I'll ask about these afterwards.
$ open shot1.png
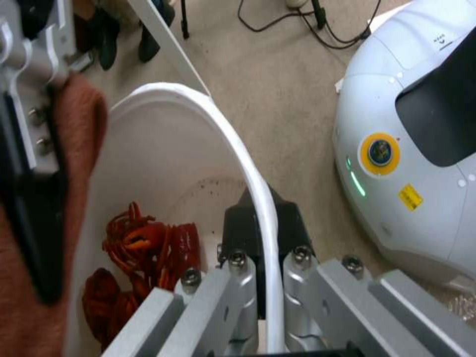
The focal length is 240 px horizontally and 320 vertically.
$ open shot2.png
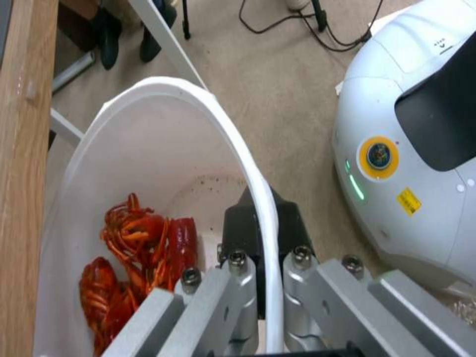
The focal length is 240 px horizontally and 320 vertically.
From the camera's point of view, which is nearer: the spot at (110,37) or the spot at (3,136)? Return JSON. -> {"result": "spot at (3,136)"}
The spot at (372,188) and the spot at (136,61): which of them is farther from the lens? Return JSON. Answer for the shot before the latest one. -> {"result": "spot at (136,61)"}
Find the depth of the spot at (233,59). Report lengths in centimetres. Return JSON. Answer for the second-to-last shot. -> {"result_cm": 118.1}
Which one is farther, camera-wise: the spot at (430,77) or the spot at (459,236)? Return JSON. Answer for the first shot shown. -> {"result": "spot at (430,77)"}
